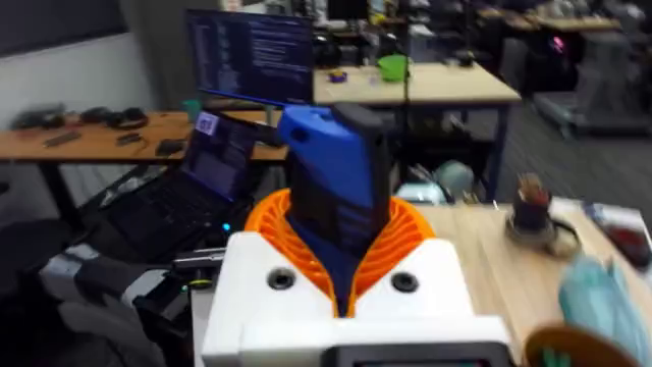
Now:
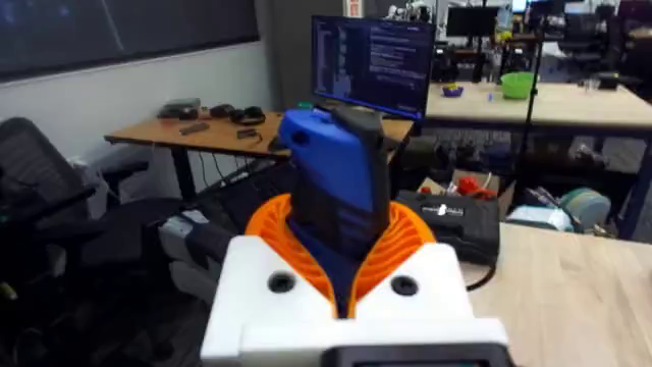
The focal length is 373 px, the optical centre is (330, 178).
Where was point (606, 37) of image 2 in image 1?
[463, 16]
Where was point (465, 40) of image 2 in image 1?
[343, 23]
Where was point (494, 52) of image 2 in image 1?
[372, 33]
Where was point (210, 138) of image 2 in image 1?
[85, 147]
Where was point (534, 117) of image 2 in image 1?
[411, 98]
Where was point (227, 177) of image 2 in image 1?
[112, 186]
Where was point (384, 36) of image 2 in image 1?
[264, 30]
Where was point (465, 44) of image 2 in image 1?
[344, 27]
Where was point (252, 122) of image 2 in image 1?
[133, 126]
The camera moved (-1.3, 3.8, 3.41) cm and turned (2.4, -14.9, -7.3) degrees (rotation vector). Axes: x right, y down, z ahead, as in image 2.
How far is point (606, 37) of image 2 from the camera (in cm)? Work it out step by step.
In image 1: (463, 16)
Lens distortion: small
Without the rotation = (463, 16) rotated by (-2.4, 14.9, 7.3) degrees = (605, 39)
Parallax in y = 39 - 37 = 2 px, too small to triangulate
Depth ≈ 588.8 cm
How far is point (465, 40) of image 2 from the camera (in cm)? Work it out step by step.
In image 1: (343, 23)
Lens distortion: small
Without the rotation = (343, 23) rotated by (-2.4, 14.9, 7.3) degrees = (462, 43)
Parallax in x = 462 - 465 = -3 px, too small to triangulate
Depth ≈ 575.1 cm
